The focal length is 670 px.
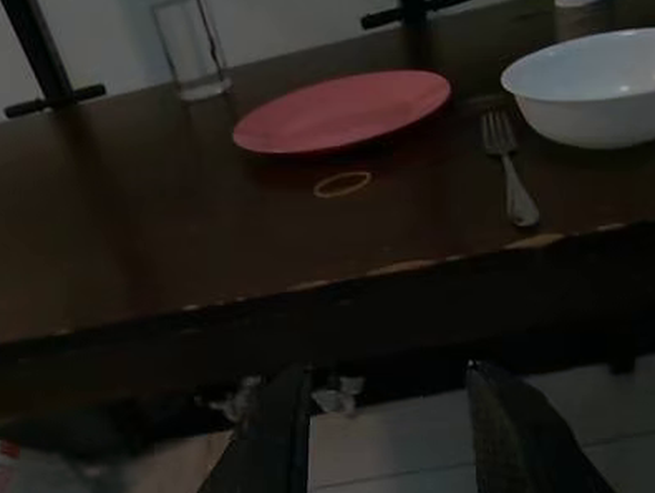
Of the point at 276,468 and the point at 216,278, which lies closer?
the point at 276,468

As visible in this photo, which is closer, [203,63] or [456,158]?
[456,158]

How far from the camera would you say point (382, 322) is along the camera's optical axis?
0.364 meters

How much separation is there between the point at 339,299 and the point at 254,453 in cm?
28.5

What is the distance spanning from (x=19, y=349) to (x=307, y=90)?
0.396m

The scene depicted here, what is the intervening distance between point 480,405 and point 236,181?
451 mm

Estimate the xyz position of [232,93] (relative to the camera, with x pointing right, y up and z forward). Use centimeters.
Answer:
(-11.3, 18.0, 81.4)

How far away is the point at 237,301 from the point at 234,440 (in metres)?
0.288

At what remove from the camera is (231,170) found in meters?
0.559

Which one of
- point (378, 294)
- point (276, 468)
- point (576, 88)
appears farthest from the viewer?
point (576, 88)

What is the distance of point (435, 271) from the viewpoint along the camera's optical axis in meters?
0.353

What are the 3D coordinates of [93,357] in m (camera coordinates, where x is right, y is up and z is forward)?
(-0.136, -0.065, 0.383)

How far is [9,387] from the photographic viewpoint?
39.4cm

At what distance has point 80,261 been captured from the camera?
0.473 m

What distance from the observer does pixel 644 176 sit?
1.239 feet

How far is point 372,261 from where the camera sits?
0.370 m

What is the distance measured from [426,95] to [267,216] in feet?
0.670

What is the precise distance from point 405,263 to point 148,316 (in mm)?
147

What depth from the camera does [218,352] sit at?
37.6cm

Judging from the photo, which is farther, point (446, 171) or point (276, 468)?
point (446, 171)

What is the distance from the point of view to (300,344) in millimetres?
371

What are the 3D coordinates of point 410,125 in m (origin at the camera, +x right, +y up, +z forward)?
(0.064, 0.092, 0.528)

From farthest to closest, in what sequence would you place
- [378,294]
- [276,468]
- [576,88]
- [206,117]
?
[206,117]
[576,88]
[378,294]
[276,468]
